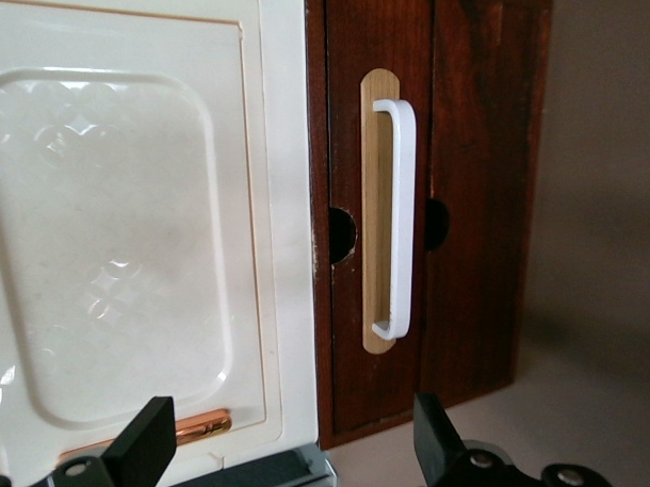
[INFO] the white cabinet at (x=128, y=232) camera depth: 240 millimetres.
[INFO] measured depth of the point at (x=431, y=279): 333 millimetres.
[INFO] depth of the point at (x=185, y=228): 252 millimetres.
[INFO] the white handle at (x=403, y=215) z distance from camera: 271 millimetres.
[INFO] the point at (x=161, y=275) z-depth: 253 millimetres.
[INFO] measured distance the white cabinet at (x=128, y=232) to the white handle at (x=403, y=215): 169 millimetres.
